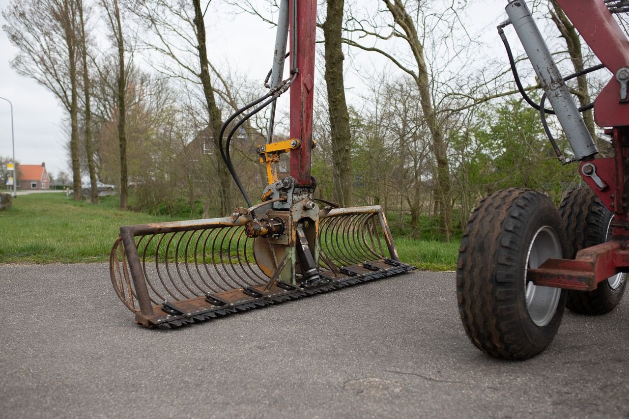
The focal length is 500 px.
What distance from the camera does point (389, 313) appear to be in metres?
3.99

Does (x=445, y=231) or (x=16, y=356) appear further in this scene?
(x=445, y=231)

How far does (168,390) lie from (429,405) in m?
1.28

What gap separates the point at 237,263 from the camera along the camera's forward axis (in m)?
6.41

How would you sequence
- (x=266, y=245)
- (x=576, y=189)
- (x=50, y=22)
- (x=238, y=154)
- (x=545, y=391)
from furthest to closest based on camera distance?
(x=50, y=22)
(x=238, y=154)
(x=266, y=245)
(x=576, y=189)
(x=545, y=391)

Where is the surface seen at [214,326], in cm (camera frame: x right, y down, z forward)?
(-73, 86, 369)

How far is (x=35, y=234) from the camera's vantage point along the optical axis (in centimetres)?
898

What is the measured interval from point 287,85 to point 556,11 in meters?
8.70

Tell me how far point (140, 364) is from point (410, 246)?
17.2 feet

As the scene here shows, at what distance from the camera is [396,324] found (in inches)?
144

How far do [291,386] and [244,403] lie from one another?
0.29m

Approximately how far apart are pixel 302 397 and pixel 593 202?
2.75 m

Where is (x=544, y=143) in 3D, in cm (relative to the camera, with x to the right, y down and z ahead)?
(489, -141, 1065)

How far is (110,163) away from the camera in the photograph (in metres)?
29.8

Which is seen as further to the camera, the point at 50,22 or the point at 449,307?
the point at 50,22

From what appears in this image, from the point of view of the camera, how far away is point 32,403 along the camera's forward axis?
2375mm

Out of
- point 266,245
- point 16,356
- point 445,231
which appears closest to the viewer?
point 16,356

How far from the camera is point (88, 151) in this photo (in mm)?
26500

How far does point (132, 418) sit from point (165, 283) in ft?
10.2

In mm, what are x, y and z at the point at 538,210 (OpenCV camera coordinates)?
(1229, 8, 2748)

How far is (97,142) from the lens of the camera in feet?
105

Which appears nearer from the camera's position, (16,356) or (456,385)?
(456,385)

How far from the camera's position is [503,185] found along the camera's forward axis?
10992 millimetres
